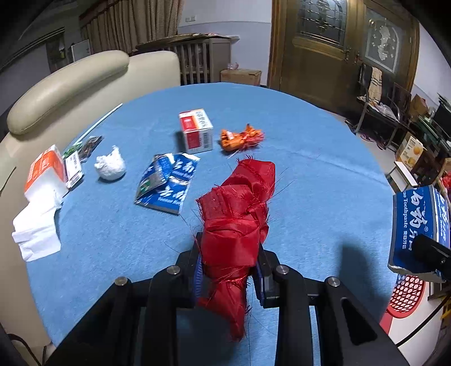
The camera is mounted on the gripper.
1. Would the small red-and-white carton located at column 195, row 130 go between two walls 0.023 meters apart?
no
